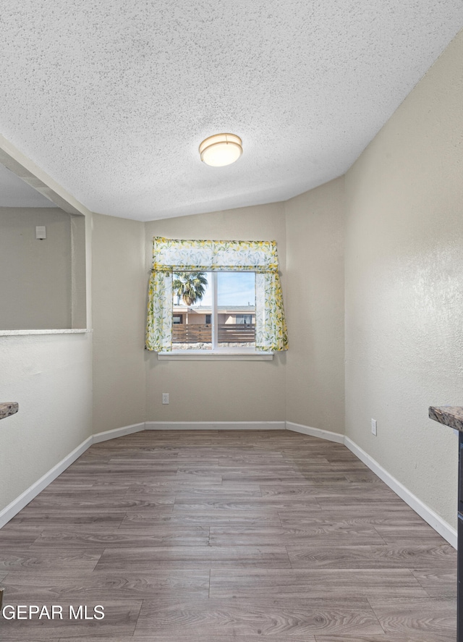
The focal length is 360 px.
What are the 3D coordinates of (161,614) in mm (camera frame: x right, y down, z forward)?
(-275, 1155, 1405)

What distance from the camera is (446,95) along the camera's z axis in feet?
6.14

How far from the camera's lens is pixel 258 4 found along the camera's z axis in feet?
4.90

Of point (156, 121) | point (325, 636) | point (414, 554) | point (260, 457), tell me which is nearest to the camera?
point (325, 636)

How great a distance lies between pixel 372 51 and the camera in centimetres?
183

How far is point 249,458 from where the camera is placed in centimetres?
306

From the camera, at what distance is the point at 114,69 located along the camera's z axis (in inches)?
68.0

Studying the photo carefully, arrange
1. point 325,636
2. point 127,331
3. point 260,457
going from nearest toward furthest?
point 325,636, point 260,457, point 127,331

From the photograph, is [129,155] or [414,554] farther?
[129,155]

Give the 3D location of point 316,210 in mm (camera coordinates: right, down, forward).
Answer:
(865, -1120, 3637)

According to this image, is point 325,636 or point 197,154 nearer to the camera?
point 325,636

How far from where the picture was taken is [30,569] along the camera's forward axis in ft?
5.46

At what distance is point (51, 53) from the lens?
1.59m

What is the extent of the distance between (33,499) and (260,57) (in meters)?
2.93

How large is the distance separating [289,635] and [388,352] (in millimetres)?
1804

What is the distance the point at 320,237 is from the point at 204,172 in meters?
1.36

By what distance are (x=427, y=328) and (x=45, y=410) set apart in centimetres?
262

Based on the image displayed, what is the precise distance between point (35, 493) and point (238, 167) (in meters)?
2.84

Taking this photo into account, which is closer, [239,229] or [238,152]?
[238,152]

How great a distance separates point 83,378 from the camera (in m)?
3.30

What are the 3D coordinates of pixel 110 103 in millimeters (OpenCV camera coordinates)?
(-667, -1195, 1967)

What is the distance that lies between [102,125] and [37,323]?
233cm

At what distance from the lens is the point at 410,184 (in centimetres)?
224
